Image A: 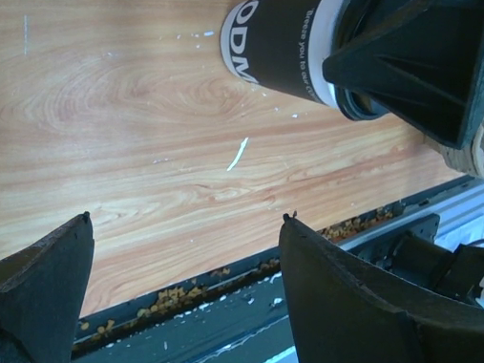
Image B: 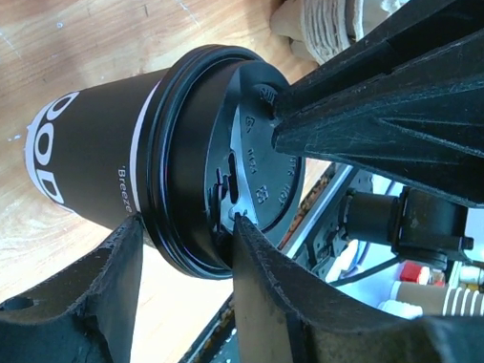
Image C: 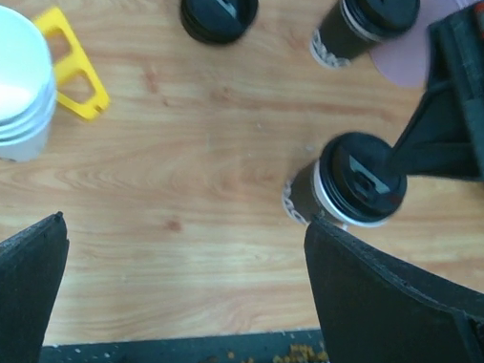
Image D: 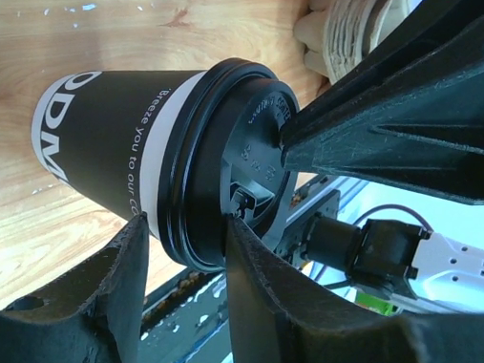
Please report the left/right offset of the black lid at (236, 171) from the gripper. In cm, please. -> 1.8 cm to the right
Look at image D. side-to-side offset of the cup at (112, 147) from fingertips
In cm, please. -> 3.0 cm to the left
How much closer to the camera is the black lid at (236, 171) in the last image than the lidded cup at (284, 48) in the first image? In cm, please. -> 10.0 cm
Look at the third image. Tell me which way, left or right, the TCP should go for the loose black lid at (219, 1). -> Right
